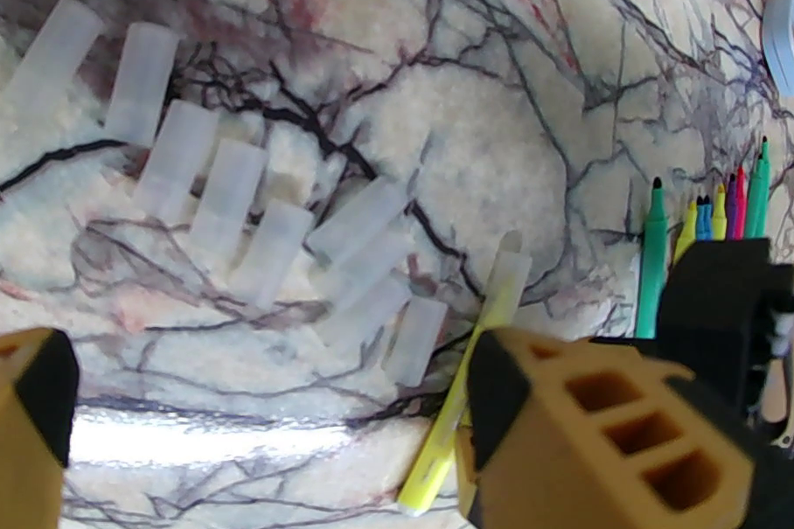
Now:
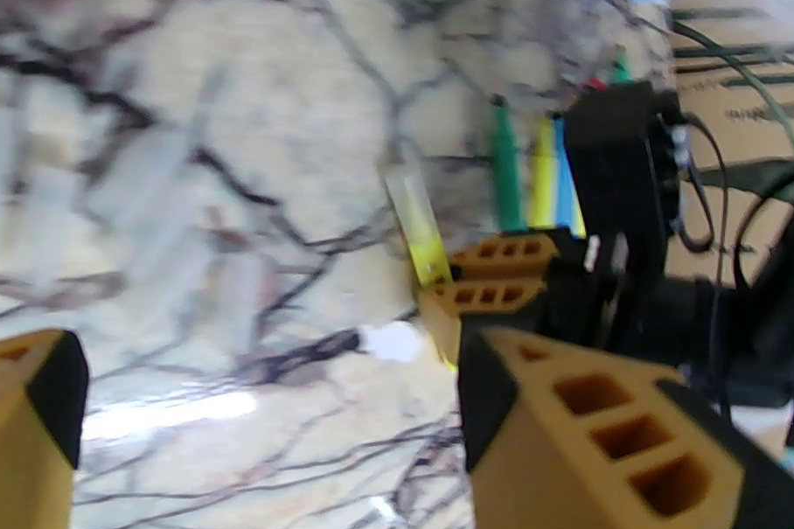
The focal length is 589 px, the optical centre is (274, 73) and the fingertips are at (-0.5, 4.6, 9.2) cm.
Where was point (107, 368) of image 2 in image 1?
[292, 385]
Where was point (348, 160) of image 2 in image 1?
[527, 225]
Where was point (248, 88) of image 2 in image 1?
[456, 152]
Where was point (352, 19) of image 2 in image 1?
[546, 98]
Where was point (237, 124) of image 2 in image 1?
[443, 183]
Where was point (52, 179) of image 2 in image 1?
[284, 214]
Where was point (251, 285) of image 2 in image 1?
[433, 327]
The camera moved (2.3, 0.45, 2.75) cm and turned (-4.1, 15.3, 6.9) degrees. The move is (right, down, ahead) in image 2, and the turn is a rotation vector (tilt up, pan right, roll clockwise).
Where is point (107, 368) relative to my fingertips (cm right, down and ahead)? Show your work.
Match in image 1: (292, 385)
Lens distortion: too large to triangulate
Estimated depth ≈ 16.9 cm
Right of the camera ≈ -5.5 cm
Down from the camera ≈ 9.7 cm
Offset = (right, down, depth) - fingertips = (-5.5, 9.7, 16.9) - (-0.5, 4.6, 9.2) = (-5.0, 5.1, 7.7) cm
Between the fingers? no
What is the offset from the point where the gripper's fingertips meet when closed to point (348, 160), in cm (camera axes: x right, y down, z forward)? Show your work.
Match in image 1: (527, 225)
Lens distortion: too large to triangulate
Estimated depth ≈ 24.1 cm
Right of the camera = (x - centre x) × depth / focal length = (348 - 274) × 24.1 / 589 = 3.0 cm
Down from the camera = (y - centre y) × depth / focal length = (160 - 73) × 24.1 / 589 = 3.6 cm
Offset = (right, down, depth) - fingertips = (3.0, 3.6, 24.1) - (-0.5, 4.6, 9.2) = (3.5, -1.0, 14.9) cm
Between the fingers? no
